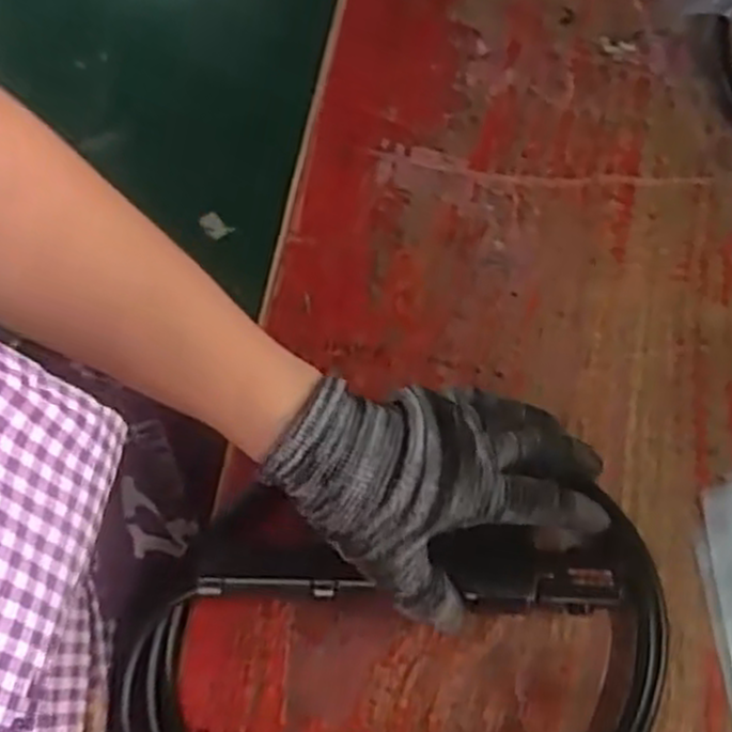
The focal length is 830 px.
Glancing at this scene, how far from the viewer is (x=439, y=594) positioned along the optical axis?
35.1cm

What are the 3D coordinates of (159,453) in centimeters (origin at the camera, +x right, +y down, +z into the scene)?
(-11.8, 5.4, 51.7)

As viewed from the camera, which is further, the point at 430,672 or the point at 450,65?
the point at 450,65

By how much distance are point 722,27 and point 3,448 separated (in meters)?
0.400

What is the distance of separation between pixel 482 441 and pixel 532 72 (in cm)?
25.6

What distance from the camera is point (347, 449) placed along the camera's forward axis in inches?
13.57

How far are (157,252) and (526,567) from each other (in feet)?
0.709

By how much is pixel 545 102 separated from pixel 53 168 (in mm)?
280

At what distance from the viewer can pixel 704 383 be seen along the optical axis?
43.2cm

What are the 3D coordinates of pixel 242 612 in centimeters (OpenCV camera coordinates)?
(-5.8, 12.2, 41.3)

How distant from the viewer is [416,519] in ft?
1.125

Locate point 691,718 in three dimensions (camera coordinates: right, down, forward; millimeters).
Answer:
(159, 172, 371)

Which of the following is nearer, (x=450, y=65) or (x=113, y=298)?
(x=113, y=298)

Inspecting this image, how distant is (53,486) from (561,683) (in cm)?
24.6

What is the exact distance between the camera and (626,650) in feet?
1.268

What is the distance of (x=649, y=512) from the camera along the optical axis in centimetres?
40.8

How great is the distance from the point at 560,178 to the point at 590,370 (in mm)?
120

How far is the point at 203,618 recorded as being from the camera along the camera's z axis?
415mm

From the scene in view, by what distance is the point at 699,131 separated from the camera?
0.490 meters

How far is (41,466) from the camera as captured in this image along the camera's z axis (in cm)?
29.0
